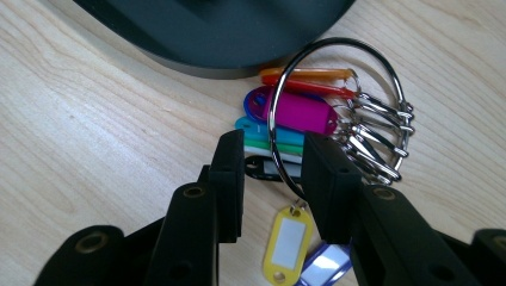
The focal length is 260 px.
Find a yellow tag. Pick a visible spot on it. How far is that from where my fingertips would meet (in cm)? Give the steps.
Where the fingertips would meet: pixel (273, 157), depth ≈ 11.2 cm
Yellow tag: pixel (292, 229), depth ≈ 14.7 cm
Ahead = object depth − fingertip depth = 14.7 − 11.2 = 3.5 cm
Right of the fingertips ≈ 1.4 cm
Down from the fingertips ≈ 4.3 cm
Straight-line distance = √(ahead² + right² + down²) = √(3.5² + 1.4² + 4.3²) = 5.7 cm
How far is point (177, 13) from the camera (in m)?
0.140
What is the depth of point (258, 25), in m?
0.141
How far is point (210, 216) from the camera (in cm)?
6.3
